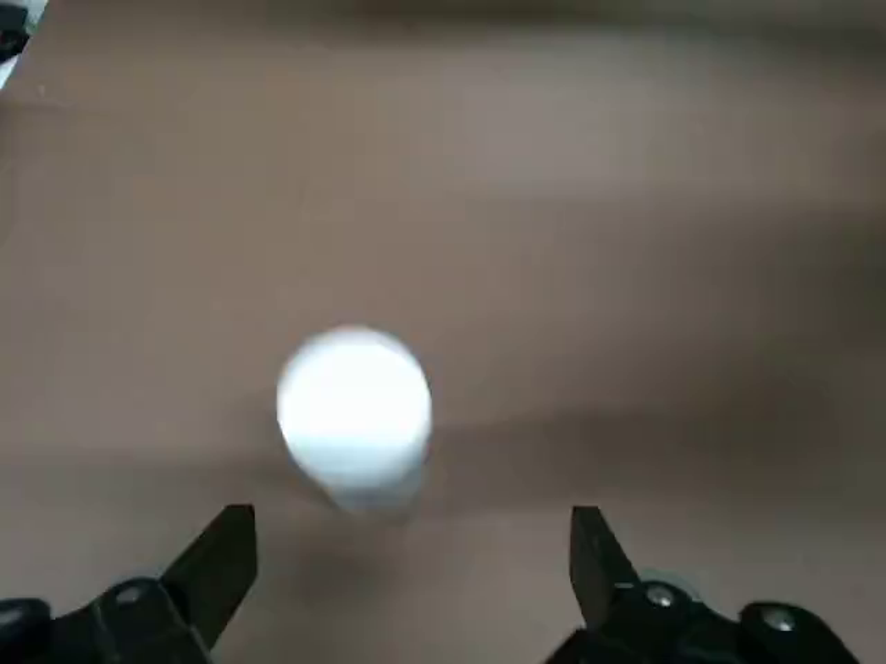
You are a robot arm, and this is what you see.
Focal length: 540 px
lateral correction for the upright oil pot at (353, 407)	left
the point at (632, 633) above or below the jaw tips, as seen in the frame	below
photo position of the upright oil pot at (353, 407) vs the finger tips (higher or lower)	higher
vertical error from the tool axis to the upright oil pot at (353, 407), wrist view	up 1.6 centimeters
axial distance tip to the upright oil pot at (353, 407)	5.9 centimeters
